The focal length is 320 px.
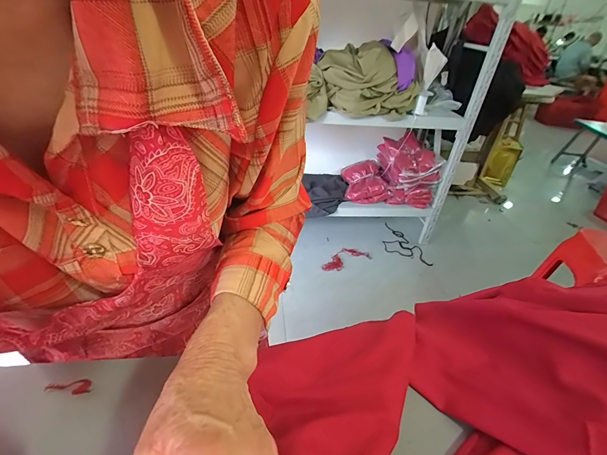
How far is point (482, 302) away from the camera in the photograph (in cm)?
36.5

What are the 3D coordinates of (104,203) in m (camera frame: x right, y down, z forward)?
(-0.123, -0.015, 0.196)

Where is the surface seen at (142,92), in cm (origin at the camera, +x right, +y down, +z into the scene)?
(-7.2, -6.0, 14.0)

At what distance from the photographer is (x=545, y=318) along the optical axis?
0.296 m

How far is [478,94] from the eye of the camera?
138.1cm

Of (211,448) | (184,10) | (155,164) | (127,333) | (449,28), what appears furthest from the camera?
(449,28)

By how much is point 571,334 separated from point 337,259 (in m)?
1.366

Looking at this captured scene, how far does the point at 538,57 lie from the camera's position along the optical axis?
1968 millimetres

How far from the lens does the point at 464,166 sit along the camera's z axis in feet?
7.719

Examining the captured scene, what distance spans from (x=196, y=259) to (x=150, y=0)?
0.584ft

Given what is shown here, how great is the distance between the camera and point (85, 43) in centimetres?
12.9

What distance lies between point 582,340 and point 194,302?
0.388 metres

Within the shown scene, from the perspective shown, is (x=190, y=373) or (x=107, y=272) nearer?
(x=190, y=373)

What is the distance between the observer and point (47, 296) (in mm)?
238

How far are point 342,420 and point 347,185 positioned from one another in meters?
1.540

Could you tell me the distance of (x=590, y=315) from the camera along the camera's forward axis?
278 mm

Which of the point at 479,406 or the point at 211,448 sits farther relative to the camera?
the point at 479,406

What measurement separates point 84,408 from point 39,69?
28.9 centimetres

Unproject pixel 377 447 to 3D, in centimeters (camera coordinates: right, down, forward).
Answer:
(5.8, 17.4, 25.0)

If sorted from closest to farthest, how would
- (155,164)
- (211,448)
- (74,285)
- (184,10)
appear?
(184,10)
(211,448)
(155,164)
(74,285)

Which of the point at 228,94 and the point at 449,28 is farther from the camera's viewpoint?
the point at 449,28

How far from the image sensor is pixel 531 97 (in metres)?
1.726

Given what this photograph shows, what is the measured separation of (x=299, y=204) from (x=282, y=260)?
61mm
